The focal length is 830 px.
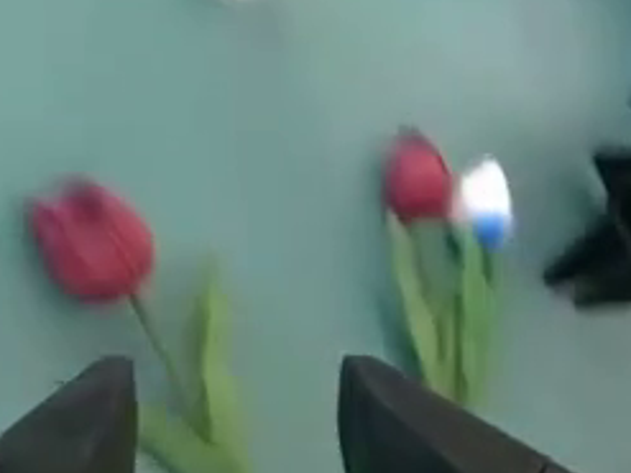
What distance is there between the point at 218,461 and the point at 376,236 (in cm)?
15.1

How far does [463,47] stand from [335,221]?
0.175 m

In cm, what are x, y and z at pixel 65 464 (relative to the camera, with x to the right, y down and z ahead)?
(-2.2, 2.0, 7.0)

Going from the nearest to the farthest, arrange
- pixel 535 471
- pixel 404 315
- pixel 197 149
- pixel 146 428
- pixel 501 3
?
pixel 535 471
pixel 146 428
pixel 197 149
pixel 404 315
pixel 501 3

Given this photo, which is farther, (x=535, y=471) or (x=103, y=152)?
(x=103, y=152)

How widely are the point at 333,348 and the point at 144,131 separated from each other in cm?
13.1

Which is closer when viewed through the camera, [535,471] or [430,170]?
[535,471]

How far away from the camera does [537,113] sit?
22.10 inches

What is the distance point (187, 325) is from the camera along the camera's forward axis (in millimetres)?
330

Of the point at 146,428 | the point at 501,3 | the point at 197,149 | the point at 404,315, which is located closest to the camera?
the point at 146,428

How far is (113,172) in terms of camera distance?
321 mm

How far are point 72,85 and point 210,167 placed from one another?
71 millimetres

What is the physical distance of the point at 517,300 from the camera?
497 millimetres

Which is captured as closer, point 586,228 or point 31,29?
point 31,29

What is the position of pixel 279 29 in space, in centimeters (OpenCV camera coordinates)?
(-1.9, -10.1, 41.1)

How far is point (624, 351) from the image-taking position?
56.5 centimetres

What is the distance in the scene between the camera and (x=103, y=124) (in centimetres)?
32.4

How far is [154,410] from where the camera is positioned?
30.9 centimetres

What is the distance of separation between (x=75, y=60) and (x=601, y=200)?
15.48 inches

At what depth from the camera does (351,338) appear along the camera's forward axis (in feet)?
1.291

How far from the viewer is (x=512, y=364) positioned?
0.480 metres

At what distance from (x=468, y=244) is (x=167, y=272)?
0.604 feet

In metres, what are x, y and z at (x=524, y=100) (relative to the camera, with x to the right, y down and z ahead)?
(0.129, -0.085, 0.556)
